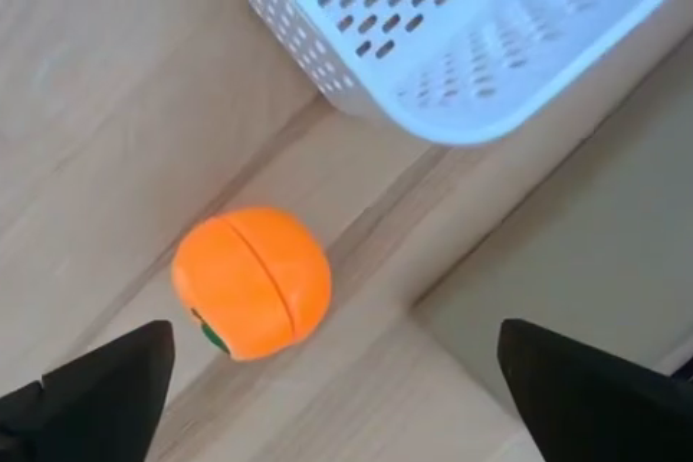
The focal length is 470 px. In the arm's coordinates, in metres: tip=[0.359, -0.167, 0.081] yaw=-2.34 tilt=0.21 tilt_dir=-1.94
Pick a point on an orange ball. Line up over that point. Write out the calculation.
Orange ball: at (252, 268)
Going straight down, the gripper lands at: (304, 289)
Offset right in the image ≈ -0.016 m
Offset up in the image ≈ 0.008 m
Image right, in the arm's axes = (cos(yaw), sin(yaw)) = (cos(-2.34), sin(-2.34)) = (-0.696, -0.718)
Image up, in the arm's axes = (-sin(yaw), cos(yaw)) = (0.718, -0.696)
Move = offset right · image right + offset up · image up = -0.016 · (-0.696, -0.718) + 0.008 · (0.718, -0.696) = (0.017, 0.006) m
New position = tip + move = (0.359, -0.167) + (0.017, 0.006) = (0.376, -0.161) m
Distance to move = √(0.017² + 0.006²) = 0.018 m
Lined up before the move (within 0.02 m)? 0.018 < 0.02, so yes
